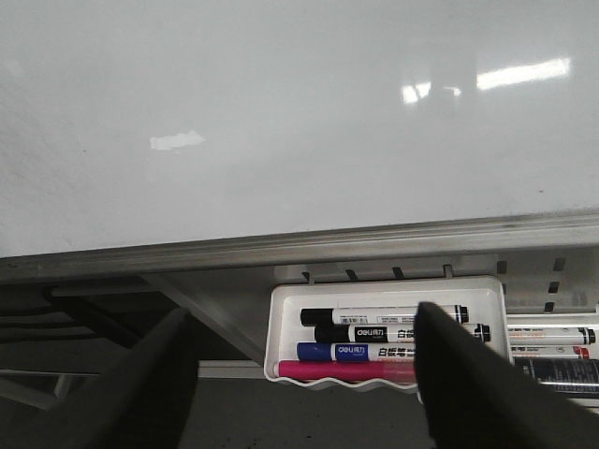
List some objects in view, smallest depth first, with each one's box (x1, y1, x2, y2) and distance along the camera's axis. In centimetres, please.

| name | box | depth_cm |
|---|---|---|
| white plastic tray | [264, 276, 511, 393] | 37.4 |
| pink marker | [275, 360, 416, 384] | 37.8 |
| black whiteboard marker | [300, 305, 469, 326] | 39.0 |
| black whiteboard marker | [314, 324, 490, 343] | 40.1 |
| blue whiteboard marker | [297, 342, 415, 362] | 40.5 |
| black whiteboard marker | [508, 327, 596, 346] | 42.8 |

